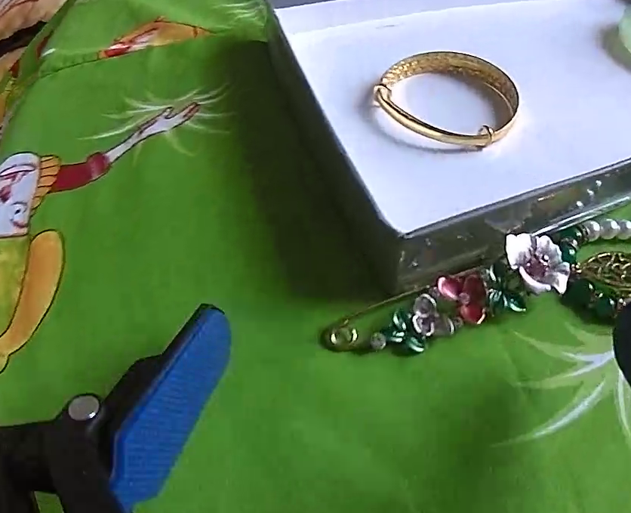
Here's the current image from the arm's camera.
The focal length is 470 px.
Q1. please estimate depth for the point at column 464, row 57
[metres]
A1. 0.195 m

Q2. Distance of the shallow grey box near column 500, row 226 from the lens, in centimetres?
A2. 13.0 cm

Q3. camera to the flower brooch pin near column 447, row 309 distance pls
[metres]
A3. 0.137 m

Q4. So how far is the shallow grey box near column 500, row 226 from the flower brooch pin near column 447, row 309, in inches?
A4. 1.2 in

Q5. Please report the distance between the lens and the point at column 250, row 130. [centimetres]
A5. 19.6 cm

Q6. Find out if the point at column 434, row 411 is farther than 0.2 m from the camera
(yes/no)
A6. no

